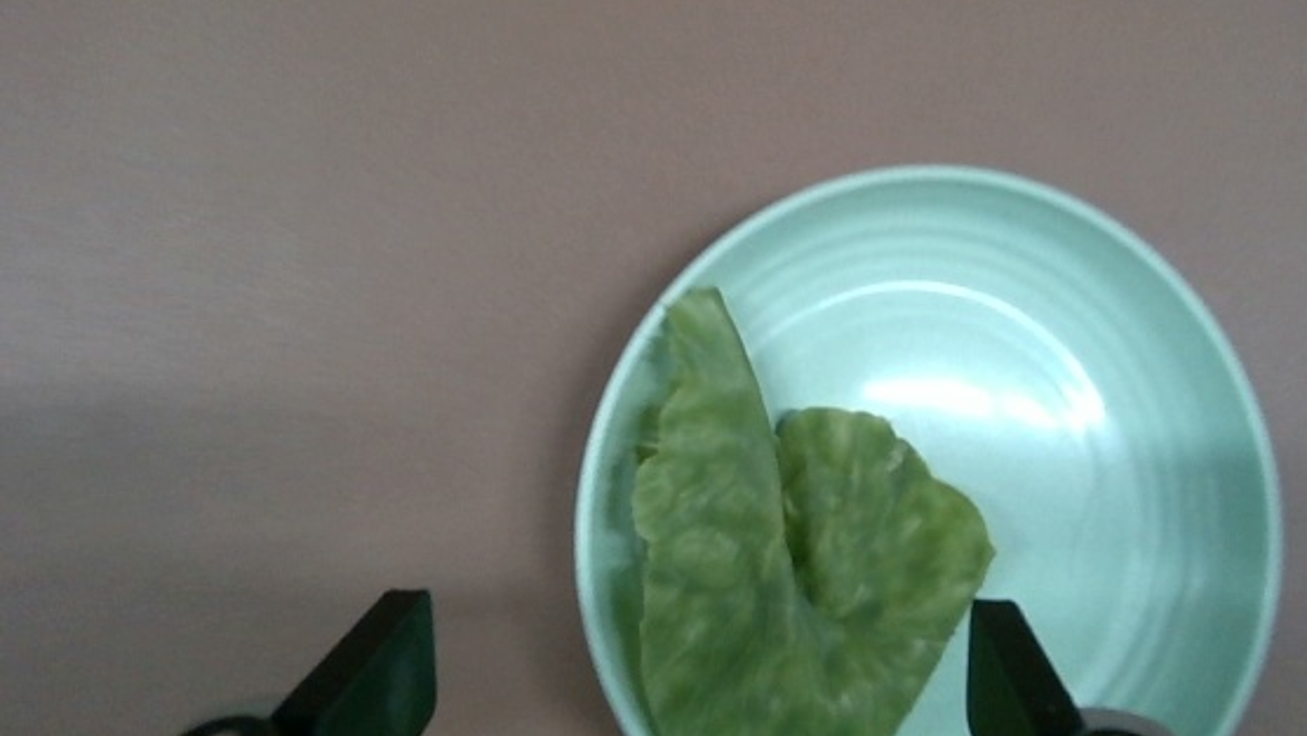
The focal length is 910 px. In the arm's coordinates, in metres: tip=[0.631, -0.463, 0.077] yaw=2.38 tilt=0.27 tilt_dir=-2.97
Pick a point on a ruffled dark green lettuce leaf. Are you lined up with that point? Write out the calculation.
Ruffled dark green lettuce leaf: at (786, 591)
Spot straight below the gripper: (678, 584)
Gap right in the picture ≈ 0.026 m
Gap up in the picture ≈ -0.003 m
Picture right, in the arm's axes = (cos(yaw), sin(yaw)) = (cos(2.38), sin(2.38)) = (-0.724, 0.690)
Picture up, in the arm's axes = (-sin(yaw), cos(yaw)) = (-0.690, -0.724)
Move = gap right × picture right + gap up × picture up = 0.026 × (-0.724, 0.690) + (-0.003) × (-0.690, -0.724) = (-0.017, 0.020) m
New position = tip + move = (0.631, -0.463) + (-0.017, 0.020) = (0.614, -0.443) m
Distance to move = √((-0.017)² + 0.020²) = 0.026 m
Lined up (within 0.02 m)? 0.026 ≥ 0.02, so no
